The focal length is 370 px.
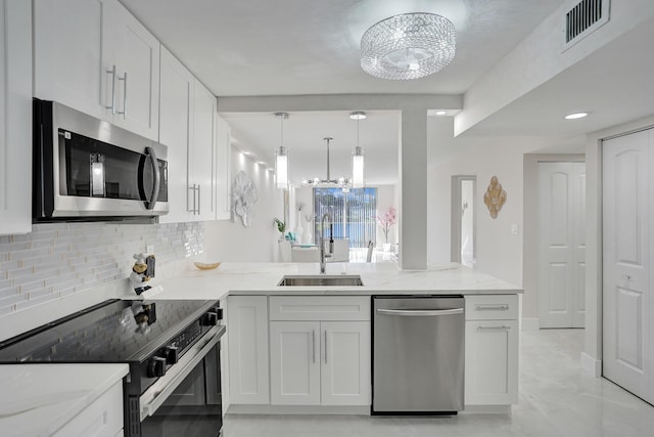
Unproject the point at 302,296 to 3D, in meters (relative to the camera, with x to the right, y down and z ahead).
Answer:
(-0.15, 0.50, 2.35)

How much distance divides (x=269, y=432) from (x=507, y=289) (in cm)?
173

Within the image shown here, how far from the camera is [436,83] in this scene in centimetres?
272

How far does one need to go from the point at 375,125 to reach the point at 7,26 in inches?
130

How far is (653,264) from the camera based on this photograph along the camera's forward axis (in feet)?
8.42

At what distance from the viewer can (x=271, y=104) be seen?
3.01m

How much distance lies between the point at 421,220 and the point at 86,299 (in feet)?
7.54

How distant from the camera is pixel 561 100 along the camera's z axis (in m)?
2.13

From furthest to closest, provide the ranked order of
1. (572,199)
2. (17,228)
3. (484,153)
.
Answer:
(484,153) → (572,199) → (17,228)

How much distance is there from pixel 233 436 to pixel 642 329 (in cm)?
291

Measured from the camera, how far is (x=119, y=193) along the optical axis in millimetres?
1494

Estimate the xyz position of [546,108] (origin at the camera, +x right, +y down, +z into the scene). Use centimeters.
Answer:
(137, -69, 231)

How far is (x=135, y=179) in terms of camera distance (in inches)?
63.9

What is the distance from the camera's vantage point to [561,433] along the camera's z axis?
2246 mm

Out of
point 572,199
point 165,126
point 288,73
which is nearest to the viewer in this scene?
point 165,126

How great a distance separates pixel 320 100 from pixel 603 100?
188 centimetres

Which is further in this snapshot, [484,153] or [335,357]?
[484,153]

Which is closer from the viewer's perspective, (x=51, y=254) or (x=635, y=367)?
(x=51, y=254)

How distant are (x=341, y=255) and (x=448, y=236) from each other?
2.04 m

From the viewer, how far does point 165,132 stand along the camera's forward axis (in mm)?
2045

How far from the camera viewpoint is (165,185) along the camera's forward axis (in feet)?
6.25

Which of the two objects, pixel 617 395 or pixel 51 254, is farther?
pixel 617 395

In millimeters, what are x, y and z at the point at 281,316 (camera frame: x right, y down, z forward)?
(-290, 626, 2355)
